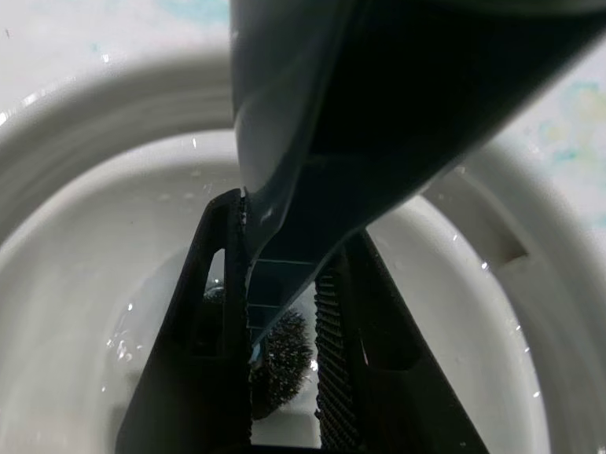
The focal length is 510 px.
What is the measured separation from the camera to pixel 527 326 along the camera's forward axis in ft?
0.84

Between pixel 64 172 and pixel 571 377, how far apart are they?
234mm

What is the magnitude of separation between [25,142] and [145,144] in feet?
0.18

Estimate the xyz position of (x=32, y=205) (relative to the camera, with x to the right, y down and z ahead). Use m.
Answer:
(-0.104, -0.009, 0.180)

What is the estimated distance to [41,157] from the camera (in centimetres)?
17.6

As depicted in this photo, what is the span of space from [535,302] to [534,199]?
54mm

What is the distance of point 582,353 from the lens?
234 millimetres

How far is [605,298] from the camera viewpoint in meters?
0.22

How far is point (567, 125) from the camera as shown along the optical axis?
0.22 metres

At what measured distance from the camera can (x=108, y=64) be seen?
0.580ft

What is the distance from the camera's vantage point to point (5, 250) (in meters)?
0.17

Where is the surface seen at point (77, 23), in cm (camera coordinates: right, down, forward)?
(-8.1, -7.4, 17.2)

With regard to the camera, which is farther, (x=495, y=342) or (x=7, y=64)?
(x=495, y=342)

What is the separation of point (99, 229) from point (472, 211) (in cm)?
17.3

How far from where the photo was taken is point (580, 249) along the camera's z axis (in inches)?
8.61

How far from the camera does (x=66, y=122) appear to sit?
179mm

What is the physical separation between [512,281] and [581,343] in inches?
1.49

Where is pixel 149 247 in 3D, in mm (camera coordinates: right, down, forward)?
(-74, 10, 235)

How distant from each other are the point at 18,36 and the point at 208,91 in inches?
2.99

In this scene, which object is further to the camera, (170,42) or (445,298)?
(445,298)
